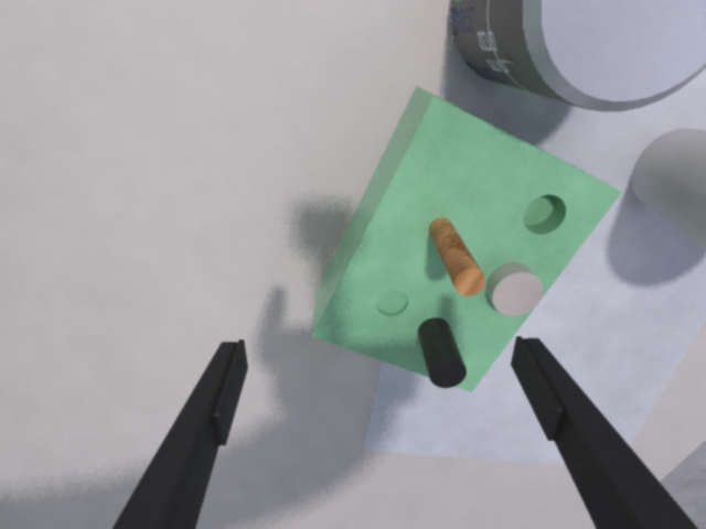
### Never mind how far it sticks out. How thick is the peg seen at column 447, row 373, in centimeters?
2.0

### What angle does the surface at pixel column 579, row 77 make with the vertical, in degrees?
90

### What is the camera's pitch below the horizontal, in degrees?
63

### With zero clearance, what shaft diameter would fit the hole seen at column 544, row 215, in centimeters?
2.2

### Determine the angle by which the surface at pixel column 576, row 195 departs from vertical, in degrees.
90

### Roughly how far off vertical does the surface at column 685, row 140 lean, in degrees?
6

